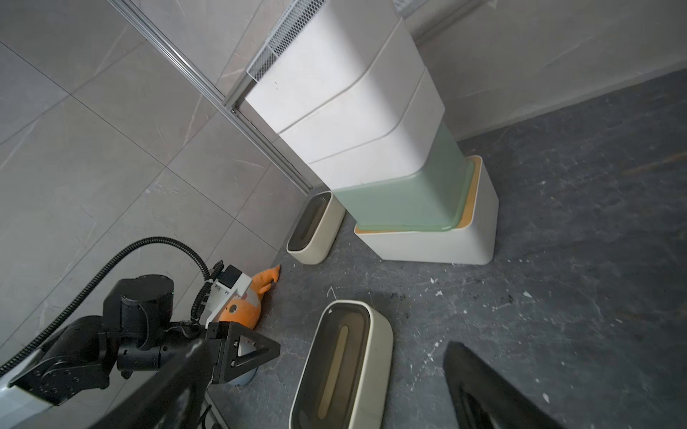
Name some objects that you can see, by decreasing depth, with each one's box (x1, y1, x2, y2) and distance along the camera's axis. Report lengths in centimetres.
- white storage box: [287, 191, 346, 265]; 60.7 cm
- white storage box: [289, 300, 393, 429]; 33.5 cm
- white storage box: [355, 156, 499, 265]; 32.7 cm
- green plastic bin: [333, 122, 475, 231]; 30.2 cm
- white storage box: [309, 70, 445, 190]; 26.6 cm
- white storage box: [279, 20, 425, 163]; 24.1 cm
- white storage box: [246, 0, 399, 133]; 20.8 cm

